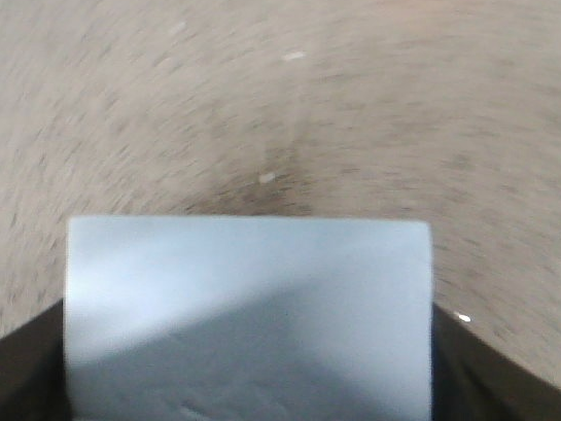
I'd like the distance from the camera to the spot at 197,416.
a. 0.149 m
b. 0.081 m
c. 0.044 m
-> b. 0.081 m
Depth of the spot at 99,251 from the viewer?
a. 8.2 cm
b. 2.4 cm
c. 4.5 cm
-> a. 8.2 cm
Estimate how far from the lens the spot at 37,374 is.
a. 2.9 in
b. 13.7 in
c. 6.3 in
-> a. 2.9 in
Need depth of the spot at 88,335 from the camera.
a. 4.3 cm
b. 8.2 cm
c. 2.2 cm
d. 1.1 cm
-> b. 8.2 cm
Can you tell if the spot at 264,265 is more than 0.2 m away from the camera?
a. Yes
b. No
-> b. No
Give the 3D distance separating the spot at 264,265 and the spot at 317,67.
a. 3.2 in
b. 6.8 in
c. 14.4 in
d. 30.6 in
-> b. 6.8 in
